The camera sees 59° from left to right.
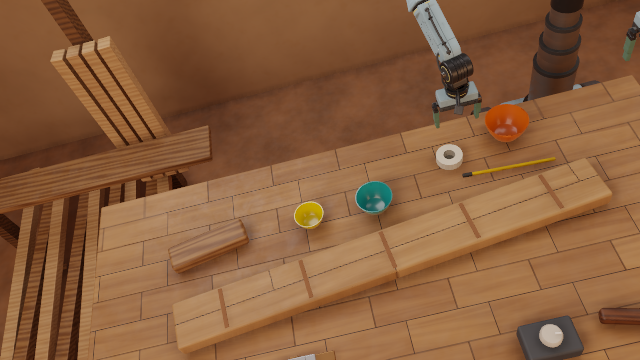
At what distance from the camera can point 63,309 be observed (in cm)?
247.6

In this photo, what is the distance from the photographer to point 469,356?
4.648ft

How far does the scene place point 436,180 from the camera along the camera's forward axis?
173.5cm

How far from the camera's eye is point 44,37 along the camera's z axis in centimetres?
275.9

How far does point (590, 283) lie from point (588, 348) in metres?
0.17

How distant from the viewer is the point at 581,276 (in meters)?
1.48

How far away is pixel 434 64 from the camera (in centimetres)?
313.0

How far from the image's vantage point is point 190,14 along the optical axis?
109.67 inches

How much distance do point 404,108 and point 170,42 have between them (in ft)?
4.10

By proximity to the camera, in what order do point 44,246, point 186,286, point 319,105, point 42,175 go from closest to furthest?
point 186,286
point 42,175
point 44,246
point 319,105

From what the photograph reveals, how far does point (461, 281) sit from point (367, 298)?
0.843 ft

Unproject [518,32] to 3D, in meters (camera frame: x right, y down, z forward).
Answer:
(1.096, -0.814, 3.147)

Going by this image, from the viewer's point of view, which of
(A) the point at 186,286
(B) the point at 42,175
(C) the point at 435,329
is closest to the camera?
(C) the point at 435,329

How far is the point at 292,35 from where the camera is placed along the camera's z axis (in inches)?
117.38

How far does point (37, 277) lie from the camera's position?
258.4 centimetres

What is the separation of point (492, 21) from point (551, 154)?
1.64m

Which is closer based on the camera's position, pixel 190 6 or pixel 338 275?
pixel 338 275

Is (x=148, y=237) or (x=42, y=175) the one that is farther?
(x=42, y=175)

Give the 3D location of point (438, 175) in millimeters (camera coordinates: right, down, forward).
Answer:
(362, -14, 1744)

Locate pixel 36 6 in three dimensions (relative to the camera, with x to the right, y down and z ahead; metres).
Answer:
(-1.305, -0.798, 2.624)

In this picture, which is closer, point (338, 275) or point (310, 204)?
point (338, 275)

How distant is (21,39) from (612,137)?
259.6 centimetres

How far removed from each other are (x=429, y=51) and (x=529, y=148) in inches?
62.49
